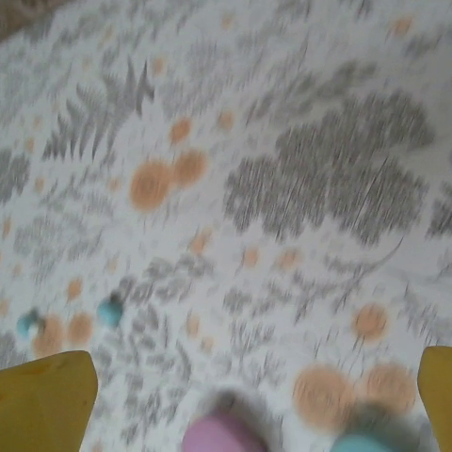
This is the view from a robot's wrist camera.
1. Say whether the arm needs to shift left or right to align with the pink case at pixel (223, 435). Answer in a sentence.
Relative to the end effector, the pink case at pixel (223, 435) falls on the left.
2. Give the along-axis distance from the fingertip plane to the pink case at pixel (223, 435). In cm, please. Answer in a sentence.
Projected onto the approach axis, the distance from the fingertips to the pink case at pixel (223, 435) comes to 8.0 cm.
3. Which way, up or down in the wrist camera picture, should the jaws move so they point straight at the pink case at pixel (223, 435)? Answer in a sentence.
To point right at the pink case at pixel (223, 435), the image-frame shift for the gripper is down.
